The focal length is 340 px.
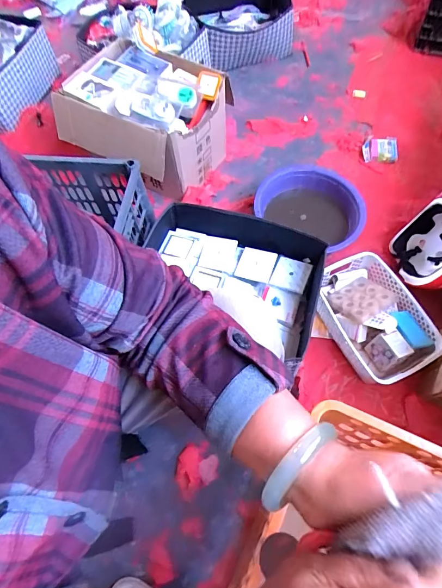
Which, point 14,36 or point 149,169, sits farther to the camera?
point 14,36

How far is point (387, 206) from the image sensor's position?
3.382 ft

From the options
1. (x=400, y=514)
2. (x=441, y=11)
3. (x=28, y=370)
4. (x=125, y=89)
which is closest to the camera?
(x=400, y=514)

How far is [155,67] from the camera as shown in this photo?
3.339 feet

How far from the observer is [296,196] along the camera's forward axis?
0.99 meters

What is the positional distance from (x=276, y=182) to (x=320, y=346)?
47.3 centimetres

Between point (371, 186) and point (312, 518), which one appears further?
point (371, 186)

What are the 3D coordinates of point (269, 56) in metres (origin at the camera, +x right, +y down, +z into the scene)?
(0.207, -1.022, 1.481)

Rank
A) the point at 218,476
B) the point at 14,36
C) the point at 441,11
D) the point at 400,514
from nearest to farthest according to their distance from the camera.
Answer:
1. the point at 400,514
2. the point at 218,476
3. the point at 441,11
4. the point at 14,36

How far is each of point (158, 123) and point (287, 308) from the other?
0.57m

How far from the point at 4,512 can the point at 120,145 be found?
0.95 metres

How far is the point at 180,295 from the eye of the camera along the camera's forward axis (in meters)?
0.32

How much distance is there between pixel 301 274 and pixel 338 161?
531mm

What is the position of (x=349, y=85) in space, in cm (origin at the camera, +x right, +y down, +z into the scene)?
(50.8, -82.6, 136.1)

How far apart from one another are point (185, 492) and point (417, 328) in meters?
0.64

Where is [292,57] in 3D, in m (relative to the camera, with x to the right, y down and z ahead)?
(0.308, -1.019, 1.483)

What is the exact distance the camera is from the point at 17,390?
225 millimetres

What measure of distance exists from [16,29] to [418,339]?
186.6cm

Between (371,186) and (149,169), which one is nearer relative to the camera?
(149,169)

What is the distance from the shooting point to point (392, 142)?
1150 millimetres

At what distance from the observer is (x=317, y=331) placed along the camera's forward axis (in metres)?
0.87

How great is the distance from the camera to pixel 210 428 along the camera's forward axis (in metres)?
0.28

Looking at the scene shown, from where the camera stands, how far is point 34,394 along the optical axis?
0.24m
